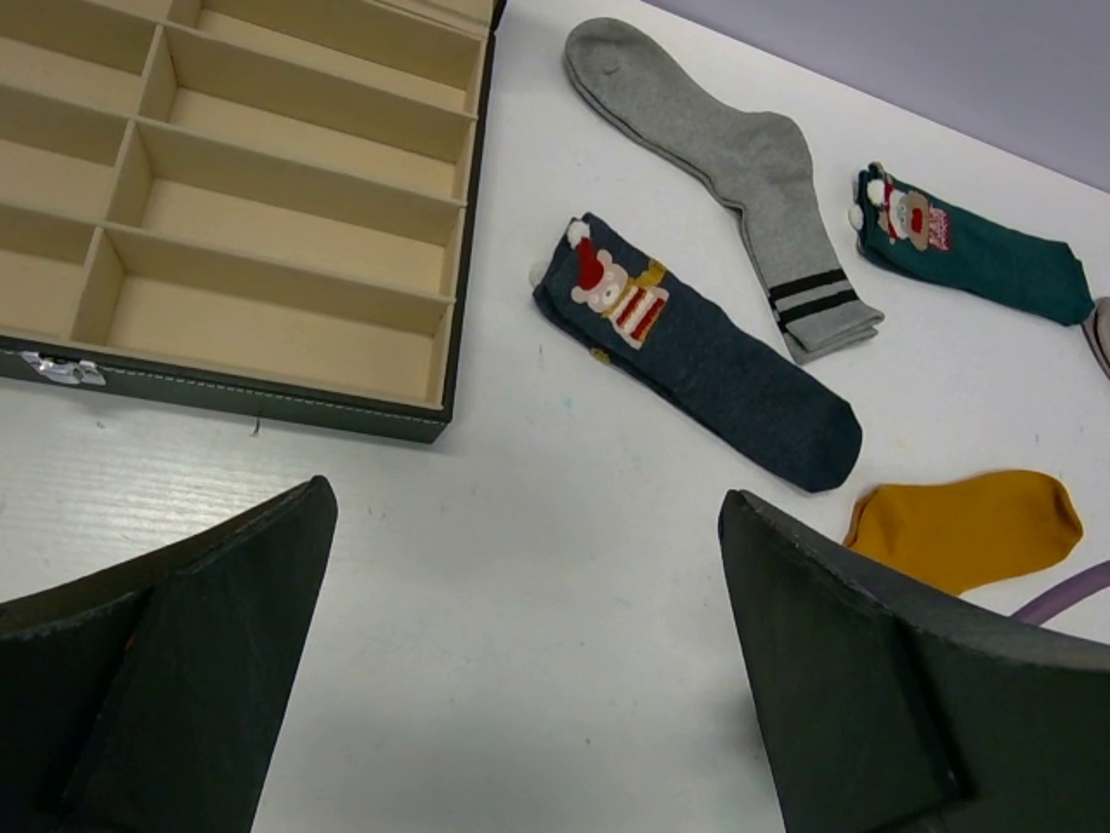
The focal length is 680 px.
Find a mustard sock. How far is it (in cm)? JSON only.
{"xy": [980, 530], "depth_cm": 49.2}
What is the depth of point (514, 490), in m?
0.39
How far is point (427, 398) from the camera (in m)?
0.37
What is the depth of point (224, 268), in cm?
33.4
